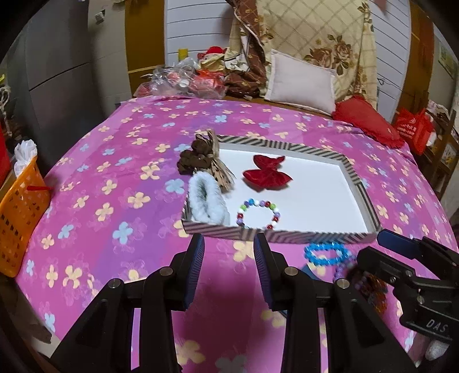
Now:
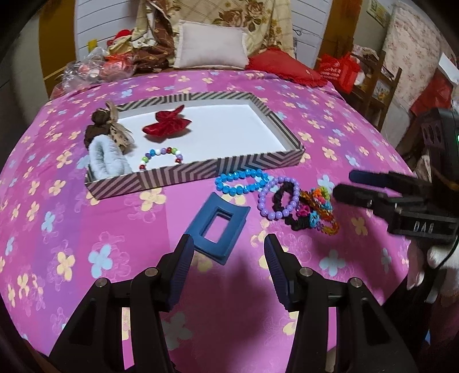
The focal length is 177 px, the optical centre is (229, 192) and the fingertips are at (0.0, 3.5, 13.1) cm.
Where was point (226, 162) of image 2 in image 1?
[320, 236]
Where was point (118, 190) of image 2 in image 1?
[213, 234]
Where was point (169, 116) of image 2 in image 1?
[270, 165]
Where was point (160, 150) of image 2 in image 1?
[259, 202]
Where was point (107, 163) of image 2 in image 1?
[210, 206]
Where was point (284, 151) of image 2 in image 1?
[367, 233]
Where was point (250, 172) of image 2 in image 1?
[335, 245]
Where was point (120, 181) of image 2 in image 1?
[221, 229]
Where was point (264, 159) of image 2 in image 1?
[349, 237]
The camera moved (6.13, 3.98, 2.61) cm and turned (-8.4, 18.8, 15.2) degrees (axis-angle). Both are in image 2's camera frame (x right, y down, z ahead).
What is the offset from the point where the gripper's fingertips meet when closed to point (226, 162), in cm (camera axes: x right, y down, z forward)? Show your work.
In image 1: (320, 236)
Lens distortion: too large to triangulate
Estimated depth: about 22.8 cm
Right of the camera = (x - centre x) * depth / focal length = (226 - 229) * 22.8 / 177 = -0.4 cm
Down from the camera = (y - centre y) * depth / focal length = (162 - 192) * 22.8 / 177 = -3.9 cm
Offset = (right, down, depth) - fingertips = (-0.4, -3.9, 22.8) - (0.0, 3.5, 13.1) = (-0.4, -7.4, 9.7) cm
Between the fingers? no
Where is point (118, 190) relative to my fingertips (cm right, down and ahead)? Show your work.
In image 1: (213, 234)
Lens distortion: too large to triangulate
Estimated depth: about 20.1 cm
Right of the camera: about -14.8 cm
Down from the camera: about -0.2 cm
Offset = (right, down, depth) - fingertips = (-14.8, -0.2, 20.1) - (0.0, 3.5, 13.1) = (-14.8, -3.7, 7.0) cm
Between the fingers? no
